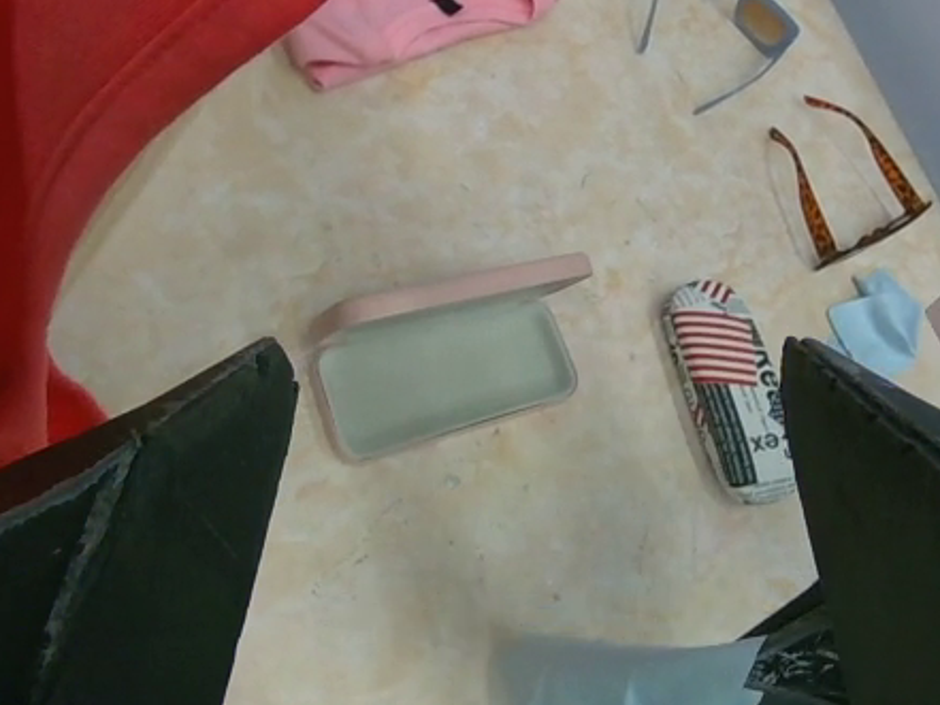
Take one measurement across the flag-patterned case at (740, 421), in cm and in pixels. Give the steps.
Physical size: about 15.8 cm
Endpoints: (696, 279), (766, 501)
Apparent size = sqrt((766 - 696)^2 + (501 - 279)^2) = 233 px
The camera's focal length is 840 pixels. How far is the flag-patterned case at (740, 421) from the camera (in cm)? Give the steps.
Depth = focal length * physical size / apparent size = 840 * 15.8 / 233 = 57.0 cm
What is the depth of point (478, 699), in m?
0.44
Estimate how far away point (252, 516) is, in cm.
12.8
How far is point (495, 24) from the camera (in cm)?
65.6
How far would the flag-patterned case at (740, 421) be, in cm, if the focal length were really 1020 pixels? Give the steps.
Depth = focal length * physical size / apparent size = 1020 * 15.8 / 233 = 69.2 cm
